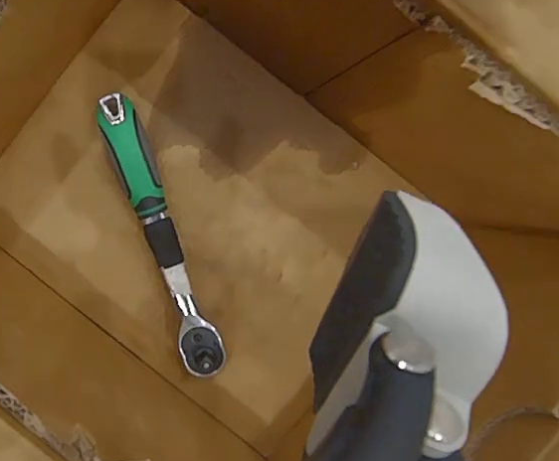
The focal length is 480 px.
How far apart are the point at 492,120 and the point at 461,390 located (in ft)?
0.56

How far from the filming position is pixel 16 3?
18.5 centimetres

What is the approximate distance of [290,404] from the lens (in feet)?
1.21

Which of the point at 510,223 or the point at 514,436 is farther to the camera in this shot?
the point at 510,223

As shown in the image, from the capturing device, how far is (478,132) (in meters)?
0.25

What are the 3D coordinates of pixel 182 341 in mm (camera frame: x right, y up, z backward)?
(-65, -78, -323)

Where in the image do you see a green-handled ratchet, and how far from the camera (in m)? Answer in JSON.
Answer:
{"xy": [159, 234], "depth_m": 0.314}

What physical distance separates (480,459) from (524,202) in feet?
0.42

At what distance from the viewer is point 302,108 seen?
1.134ft

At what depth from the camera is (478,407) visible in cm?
26.8

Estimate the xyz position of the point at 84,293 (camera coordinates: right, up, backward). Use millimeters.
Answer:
(-138, -51, -326)

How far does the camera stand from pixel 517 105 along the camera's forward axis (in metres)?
0.22

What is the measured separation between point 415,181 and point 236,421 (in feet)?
0.69

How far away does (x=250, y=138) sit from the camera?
1.114ft

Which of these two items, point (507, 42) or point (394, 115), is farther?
point (394, 115)

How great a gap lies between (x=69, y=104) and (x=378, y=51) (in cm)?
20.3

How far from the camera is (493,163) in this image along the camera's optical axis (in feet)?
0.90
